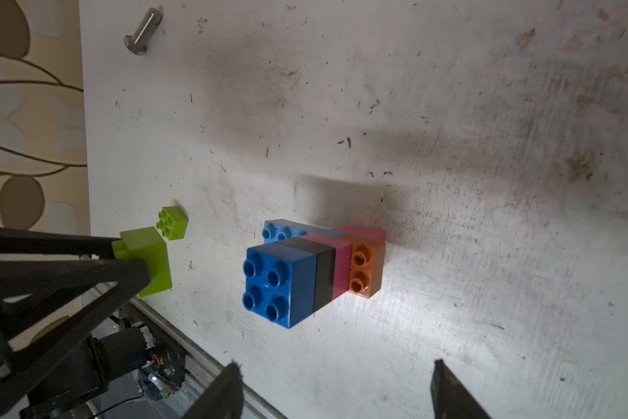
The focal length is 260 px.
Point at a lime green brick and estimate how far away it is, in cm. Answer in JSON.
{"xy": [171, 225], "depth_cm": 34.1}
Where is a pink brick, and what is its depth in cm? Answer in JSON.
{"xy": [342, 244], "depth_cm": 16.2}
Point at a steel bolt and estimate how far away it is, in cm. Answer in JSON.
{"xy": [135, 41], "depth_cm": 34.9}
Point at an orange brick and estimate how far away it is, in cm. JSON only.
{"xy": [368, 250], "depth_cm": 16.3}
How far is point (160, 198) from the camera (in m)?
0.375
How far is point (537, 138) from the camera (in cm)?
16.1
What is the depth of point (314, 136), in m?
0.239
